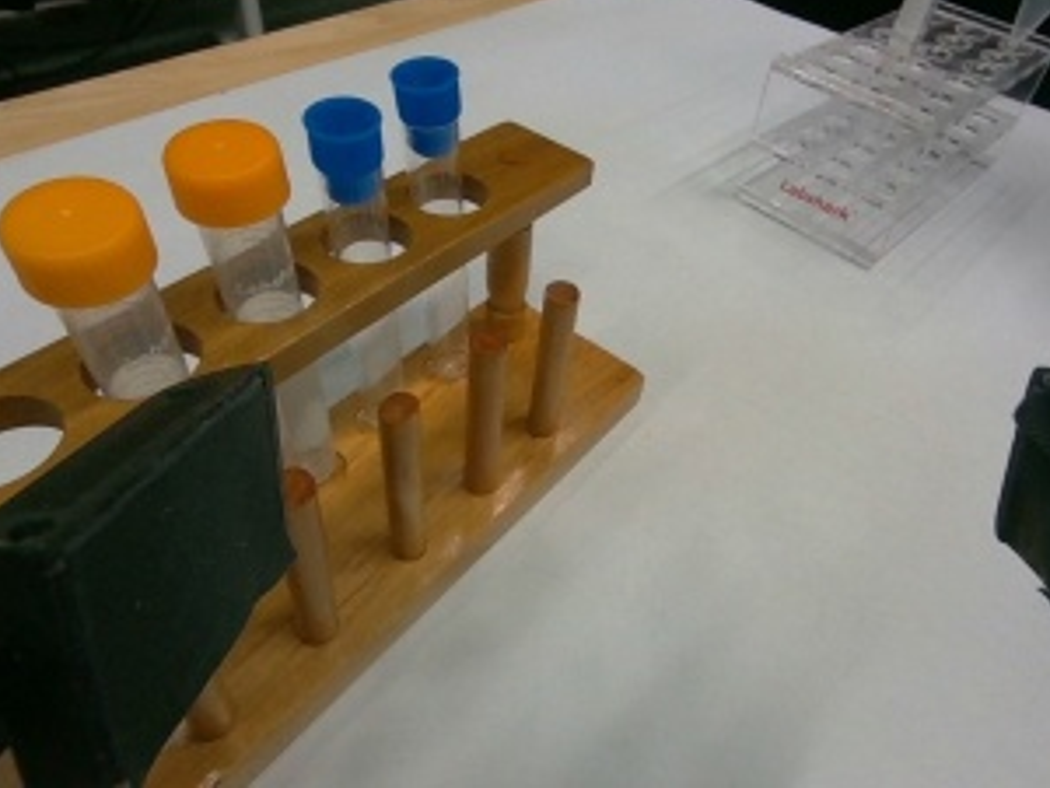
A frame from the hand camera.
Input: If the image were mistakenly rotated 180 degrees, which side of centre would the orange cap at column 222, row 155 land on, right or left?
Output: Right.
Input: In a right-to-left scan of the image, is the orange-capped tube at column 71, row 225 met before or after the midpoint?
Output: After.
